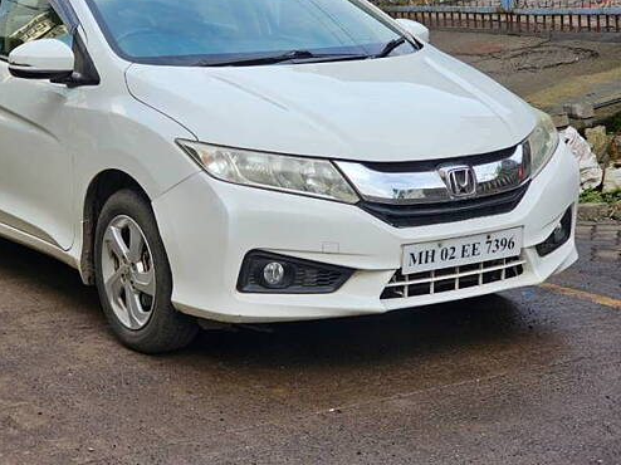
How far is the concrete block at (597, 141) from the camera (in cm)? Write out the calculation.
Opposite edges: (592, 126), (604, 162)
Actual size ≈ 23.6 cm
Size in pixels = √((604 − 592)² + (162 − 126)²) = 38 px
Focal length ≈ 1500 px
Distance = focal length × actual size ÷ size in pixels = 1500 × 23.6 ÷ 38 = 931.6 cm
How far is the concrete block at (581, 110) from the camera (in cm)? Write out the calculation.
Opposite edges: (565, 110), (594, 110)
Actual size ≈ 18.6 cm
Size in pixels = 594 − 565 = 29 px
Distance = focal length × actual size ÷ size in pixels = 1500 × 18.6 ÷ 29 = 962.1 cm
